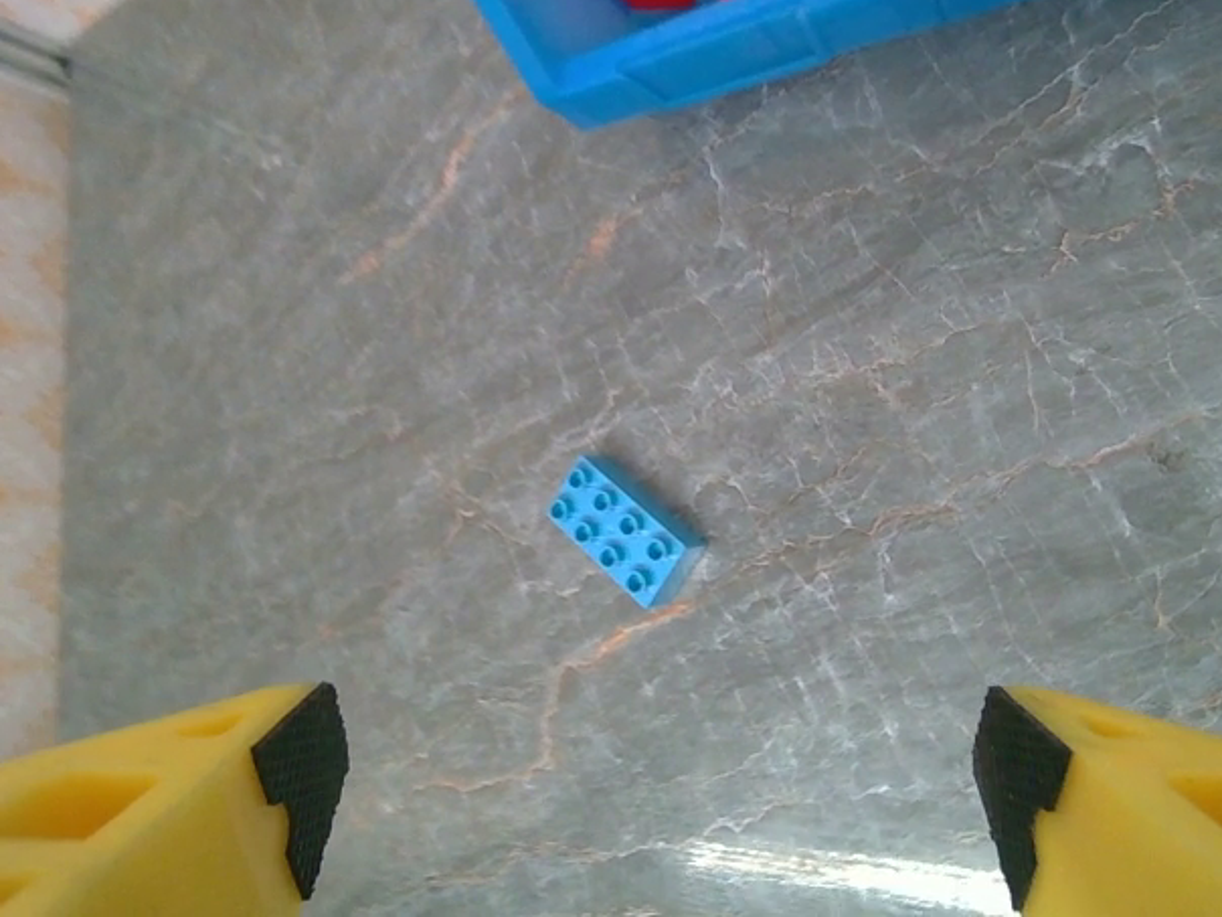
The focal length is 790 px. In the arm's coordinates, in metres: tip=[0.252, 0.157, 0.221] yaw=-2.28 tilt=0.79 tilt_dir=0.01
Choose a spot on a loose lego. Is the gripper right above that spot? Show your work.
Loose lego: pixel (626, 531)
Going straight down, the gripper lands at: (999, 588)
Gap right in the image ≈ -0.136 m
Gap up in the image ≈ 0.019 m
Image right, in the arm's axes = (cos(yaw), sin(yaw)) = (cos(-2.28), sin(-2.28)) = (-0.651, -0.759)
Image up, in the arm's axes = (-sin(yaw), cos(yaw)) = (0.759, -0.651)
Move = gap right × image right + gap up × image up = -0.136 × (-0.651, -0.759) + 0.019 × (0.759, -0.651) = (0.103, 0.091) m
Target = tip + move = (0.252, 0.157) + (0.103, 0.091) = (0.355, 0.248) m
Distance to move = √(0.103² + 0.091²) = 0.137 m
Lined up (within 0.02 m)? 0.137 ≥ 0.02, so no
